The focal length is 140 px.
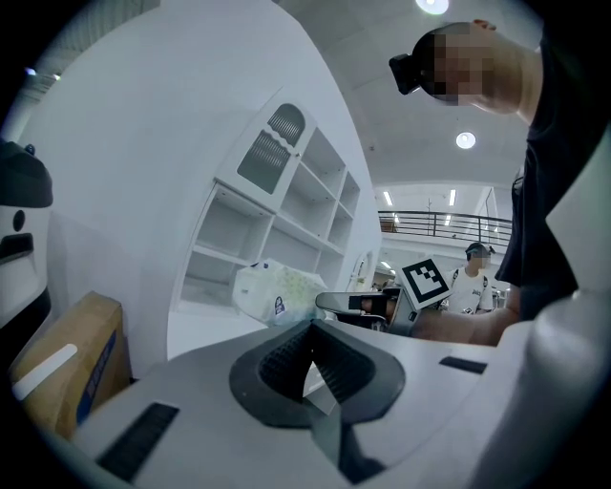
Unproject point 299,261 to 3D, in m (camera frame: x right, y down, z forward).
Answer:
(-0.065, 0.124, 1.124)

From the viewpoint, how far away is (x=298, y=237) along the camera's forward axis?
101.0cm

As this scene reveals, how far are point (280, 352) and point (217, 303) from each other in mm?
715

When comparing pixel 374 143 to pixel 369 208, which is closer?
pixel 369 208

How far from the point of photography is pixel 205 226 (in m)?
0.628

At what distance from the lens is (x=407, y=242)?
12.505 ft

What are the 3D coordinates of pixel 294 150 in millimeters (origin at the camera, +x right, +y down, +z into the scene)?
(-66, -483, 652)

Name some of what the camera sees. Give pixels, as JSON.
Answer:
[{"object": "pack", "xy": [271, 291]}]

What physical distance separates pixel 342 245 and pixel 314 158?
731mm

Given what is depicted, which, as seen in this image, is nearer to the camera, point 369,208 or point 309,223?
point 309,223

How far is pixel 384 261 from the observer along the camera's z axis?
16.614 ft

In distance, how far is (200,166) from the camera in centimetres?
40.0

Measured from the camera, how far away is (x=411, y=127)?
3106 mm

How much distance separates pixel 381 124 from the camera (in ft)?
11.385

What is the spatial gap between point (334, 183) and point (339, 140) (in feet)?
1.864

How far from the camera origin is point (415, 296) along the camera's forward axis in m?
0.146

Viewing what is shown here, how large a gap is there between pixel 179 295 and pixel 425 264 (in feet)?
2.302

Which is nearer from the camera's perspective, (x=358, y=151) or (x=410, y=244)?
(x=358, y=151)
